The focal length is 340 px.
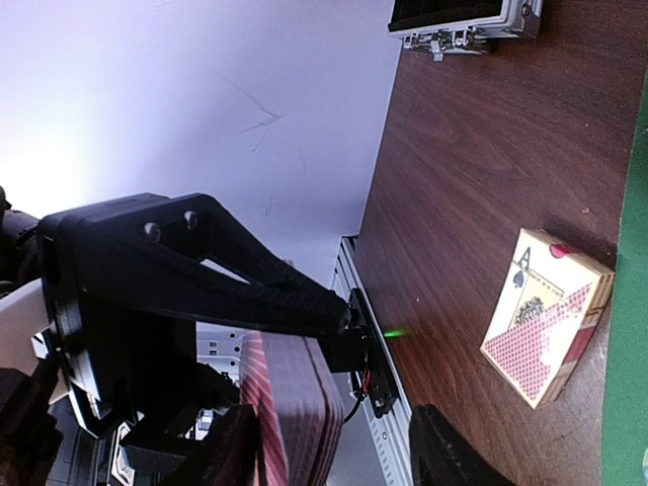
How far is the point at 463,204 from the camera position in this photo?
28.1cm

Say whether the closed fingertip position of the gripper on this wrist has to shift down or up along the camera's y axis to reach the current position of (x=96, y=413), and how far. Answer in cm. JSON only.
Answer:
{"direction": "down", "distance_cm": 2.0}

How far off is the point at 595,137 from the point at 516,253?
8.7 cm

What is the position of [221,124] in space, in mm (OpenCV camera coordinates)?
(-157, -170, 466)

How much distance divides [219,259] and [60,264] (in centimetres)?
5.9

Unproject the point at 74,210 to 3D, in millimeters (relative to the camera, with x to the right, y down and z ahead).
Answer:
(-87, -10, 95)

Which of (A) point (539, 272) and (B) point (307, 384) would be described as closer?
(B) point (307, 384)

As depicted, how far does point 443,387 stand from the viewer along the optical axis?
0.29 metres

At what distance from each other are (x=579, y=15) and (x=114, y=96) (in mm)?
542

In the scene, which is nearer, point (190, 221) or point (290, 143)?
point (190, 221)

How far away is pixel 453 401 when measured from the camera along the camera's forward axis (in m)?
0.27

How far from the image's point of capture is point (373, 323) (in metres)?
0.47

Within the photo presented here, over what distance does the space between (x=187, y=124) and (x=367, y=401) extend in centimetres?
48.5

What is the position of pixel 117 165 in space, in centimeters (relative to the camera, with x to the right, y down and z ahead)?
(-33.4, -11.9, 46.5)

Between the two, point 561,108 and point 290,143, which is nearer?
point 561,108

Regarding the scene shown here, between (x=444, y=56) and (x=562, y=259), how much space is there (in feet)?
0.79

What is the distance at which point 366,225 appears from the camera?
1.692ft

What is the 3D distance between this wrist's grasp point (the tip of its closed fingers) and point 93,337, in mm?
83

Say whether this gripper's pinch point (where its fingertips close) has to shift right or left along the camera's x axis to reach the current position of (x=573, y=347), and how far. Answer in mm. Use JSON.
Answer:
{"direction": "right", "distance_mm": 130}

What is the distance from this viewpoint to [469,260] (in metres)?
0.27

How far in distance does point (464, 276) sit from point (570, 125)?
155mm

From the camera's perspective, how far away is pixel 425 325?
0.34m

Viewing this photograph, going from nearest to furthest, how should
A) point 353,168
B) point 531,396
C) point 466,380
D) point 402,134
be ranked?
1. point 531,396
2. point 466,380
3. point 402,134
4. point 353,168

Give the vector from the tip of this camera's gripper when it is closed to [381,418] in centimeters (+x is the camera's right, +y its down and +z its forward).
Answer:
(6.8, 18.3, 32.1)

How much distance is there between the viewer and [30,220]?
13.8 centimetres

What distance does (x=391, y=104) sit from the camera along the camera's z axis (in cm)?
42.7

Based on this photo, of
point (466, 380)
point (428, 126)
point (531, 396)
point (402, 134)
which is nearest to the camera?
point (531, 396)
